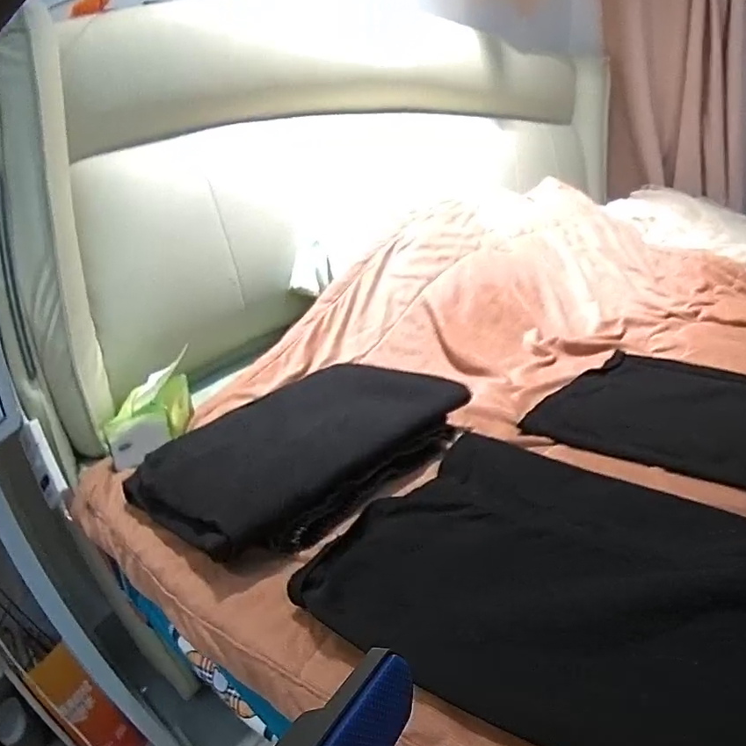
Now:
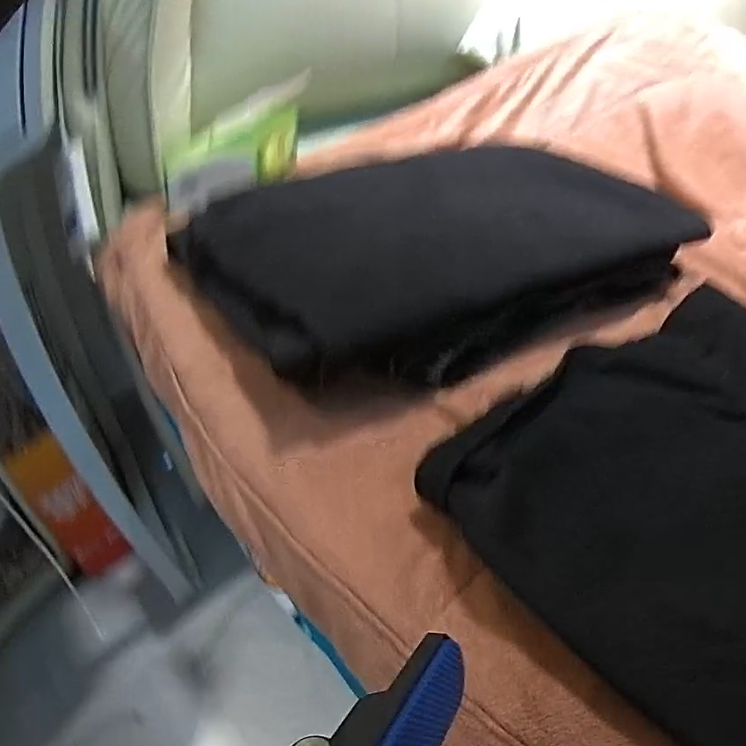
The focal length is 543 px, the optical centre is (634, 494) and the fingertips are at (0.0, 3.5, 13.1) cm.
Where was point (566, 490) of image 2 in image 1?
[362, 581]
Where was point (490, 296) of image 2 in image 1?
[316, 488]
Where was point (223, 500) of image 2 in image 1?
[196, 637]
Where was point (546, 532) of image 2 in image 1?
[351, 603]
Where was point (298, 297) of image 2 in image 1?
[212, 512]
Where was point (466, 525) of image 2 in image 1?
[313, 611]
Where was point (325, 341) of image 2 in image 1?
[231, 534]
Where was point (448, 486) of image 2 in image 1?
[300, 593]
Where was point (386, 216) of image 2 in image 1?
[254, 450]
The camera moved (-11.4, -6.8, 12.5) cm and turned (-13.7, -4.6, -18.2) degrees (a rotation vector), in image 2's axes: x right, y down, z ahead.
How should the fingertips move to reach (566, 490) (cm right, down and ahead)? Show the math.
Match in image 1: (362, 581)
Lens distortion: too large to triangulate
Depth by eye ≈ 18.4 cm
Right of the camera = (x - centre x) * depth / focal length = (566 - 634) * 18.4 / 543 = -2.3 cm
Down from the camera = (y - centre y) * depth / focal length = (490 - 494) * 18.4 / 543 = -0.1 cm
Offset = (right, down, depth) - fingertips = (-2.3, -0.1, 18.4) - (0.0, 3.5, 13.1) = (-2.3, -3.6, 5.3) cm
Between the fingers? no
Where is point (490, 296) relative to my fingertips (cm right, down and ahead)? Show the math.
Match in image 1: (316, 488)
Lens distortion: too large to triangulate
Depth by eye ≈ 21.9 cm
Right of the camera ≈ -6.2 cm
Down from the camera ≈ -8.6 cm
Offset = (right, down, depth) - fingertips = (-6.2, -8.6, 21.9) - (0.0, 3.5, 13.1) = (-6.2, -12.1, 8.8) cm
Between the fingers? no
